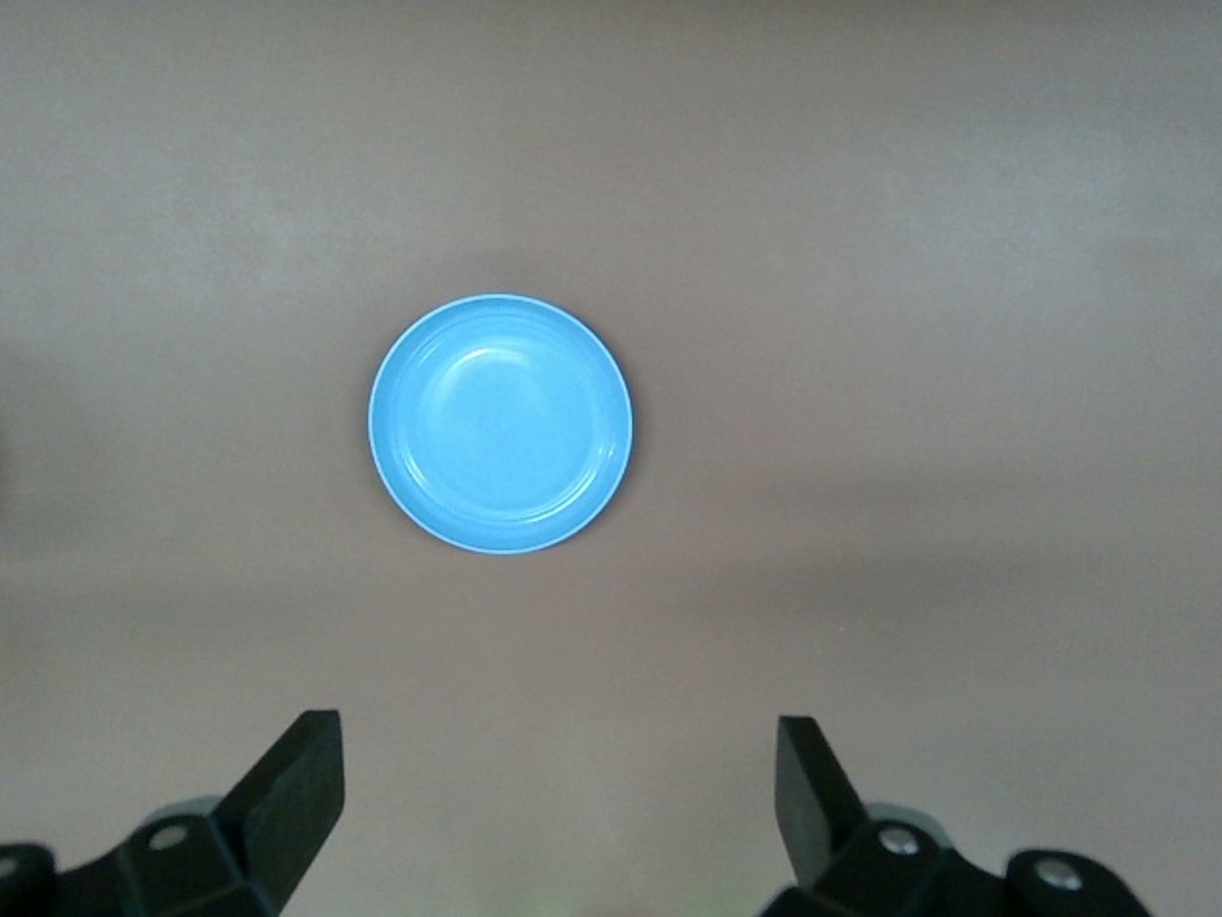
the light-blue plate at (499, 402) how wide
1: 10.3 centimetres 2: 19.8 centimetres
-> 2
